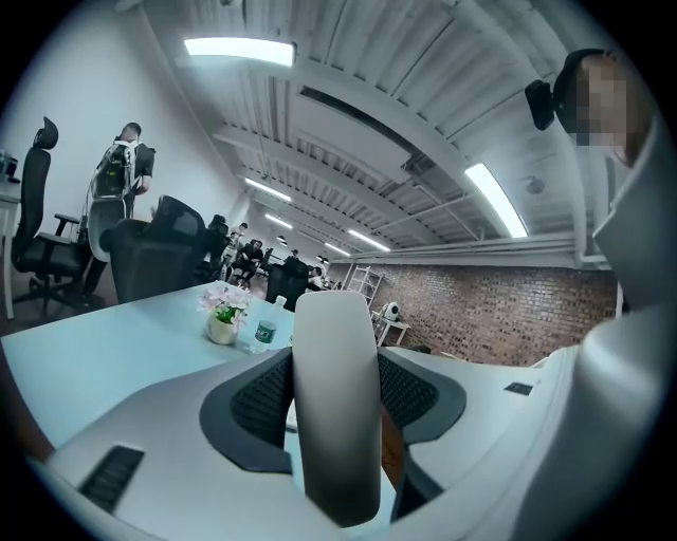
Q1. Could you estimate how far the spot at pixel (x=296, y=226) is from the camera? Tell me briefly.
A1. 5.01 m from the camera.

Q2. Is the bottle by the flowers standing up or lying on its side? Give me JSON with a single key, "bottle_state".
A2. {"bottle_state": "standing up"}

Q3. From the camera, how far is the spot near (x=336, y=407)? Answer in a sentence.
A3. It's roughly 0.07 m from the lens.

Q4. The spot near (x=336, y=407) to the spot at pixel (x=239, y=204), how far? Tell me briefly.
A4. About 5.48 m apart.

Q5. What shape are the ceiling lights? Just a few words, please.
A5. Long, narrow rectangles

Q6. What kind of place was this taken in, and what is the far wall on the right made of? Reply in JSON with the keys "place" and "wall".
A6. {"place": "office", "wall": "brick"}

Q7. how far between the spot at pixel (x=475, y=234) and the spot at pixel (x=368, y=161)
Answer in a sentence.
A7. My estimate is 2.28 m.

